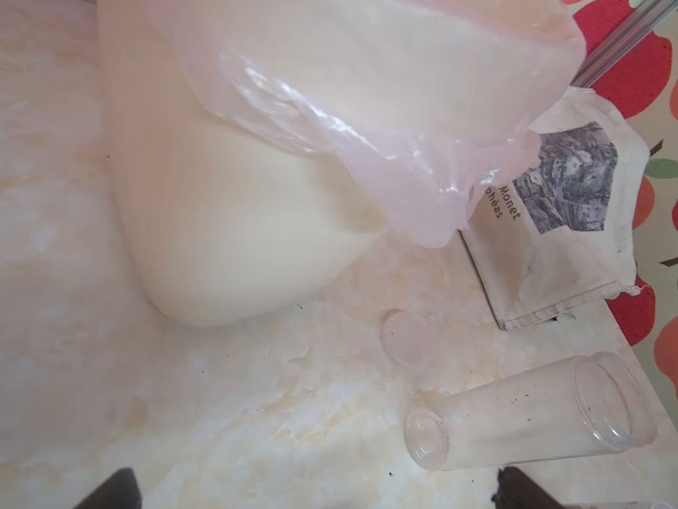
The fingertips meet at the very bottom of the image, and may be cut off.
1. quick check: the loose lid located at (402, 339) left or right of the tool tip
It's right for the loose lid located at (402, 339).
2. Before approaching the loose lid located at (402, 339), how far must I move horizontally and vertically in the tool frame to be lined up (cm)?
Aligning the claw with the loose lid located at (402, 339) in gripper coordinates takes 9 cm to the right and 15 cm down.
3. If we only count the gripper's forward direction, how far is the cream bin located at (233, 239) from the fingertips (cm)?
11 cm from the fingertips.
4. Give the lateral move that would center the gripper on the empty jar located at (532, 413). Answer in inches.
From here, 6 in to the right.
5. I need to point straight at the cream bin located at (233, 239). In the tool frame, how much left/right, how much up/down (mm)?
The gripper should go 43 mm to the left and 21 mm up.
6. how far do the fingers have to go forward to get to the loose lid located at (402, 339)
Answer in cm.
26 cm along the approach axis.
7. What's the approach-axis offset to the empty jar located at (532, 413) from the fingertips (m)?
Estimated 0.12 m.
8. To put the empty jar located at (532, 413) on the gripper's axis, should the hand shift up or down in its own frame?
In gripper coordinates, pointing straight at the empty jar located at (532, 413) requires the gripper to move down.
